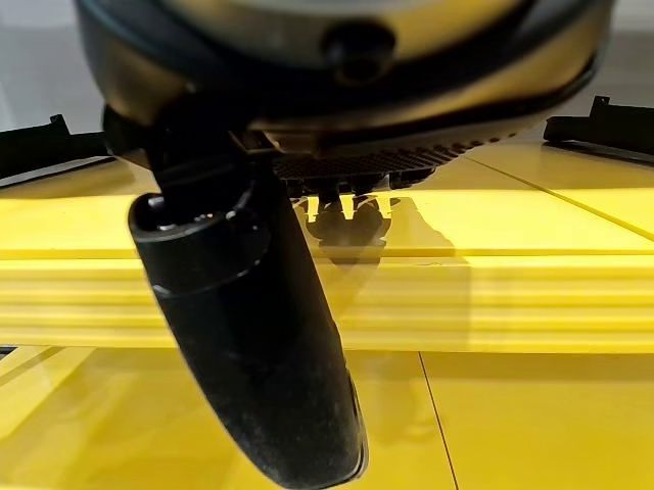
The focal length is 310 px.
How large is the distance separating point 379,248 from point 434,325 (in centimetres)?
4.0

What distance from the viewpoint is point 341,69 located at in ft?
0.150

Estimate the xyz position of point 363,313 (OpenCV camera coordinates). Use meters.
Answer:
(0.015, 0.025, 0.130)

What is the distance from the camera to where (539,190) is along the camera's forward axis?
0.633ft

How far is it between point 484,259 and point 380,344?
56mm

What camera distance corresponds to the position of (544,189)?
194 mm

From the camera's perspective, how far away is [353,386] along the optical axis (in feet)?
0.286

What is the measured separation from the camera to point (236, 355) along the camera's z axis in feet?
0.202

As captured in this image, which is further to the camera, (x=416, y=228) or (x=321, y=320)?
(x=416, y=228)

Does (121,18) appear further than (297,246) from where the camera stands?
No

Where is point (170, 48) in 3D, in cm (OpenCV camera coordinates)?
(-2.3, -3.0, 4.4)

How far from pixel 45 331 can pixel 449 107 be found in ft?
0.622

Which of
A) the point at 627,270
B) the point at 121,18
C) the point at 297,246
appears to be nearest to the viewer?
the point at 121,18

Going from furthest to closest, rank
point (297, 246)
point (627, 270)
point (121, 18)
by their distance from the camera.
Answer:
1. point (627, 270)
2. point (297, 246)
3. point (121, 18)

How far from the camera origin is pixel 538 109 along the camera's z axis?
5.3cm

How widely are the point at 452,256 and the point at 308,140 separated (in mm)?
92

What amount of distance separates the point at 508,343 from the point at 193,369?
126 millimetres

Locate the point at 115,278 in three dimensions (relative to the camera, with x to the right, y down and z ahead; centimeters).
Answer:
(-9.1, 1.0, 13.2)

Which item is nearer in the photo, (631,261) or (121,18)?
(121,18)

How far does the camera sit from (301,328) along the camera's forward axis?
0.065 metres

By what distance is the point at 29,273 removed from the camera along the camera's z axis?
0.136 m

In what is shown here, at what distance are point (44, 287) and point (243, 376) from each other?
0.133 m

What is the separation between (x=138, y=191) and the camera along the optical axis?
0.736ft
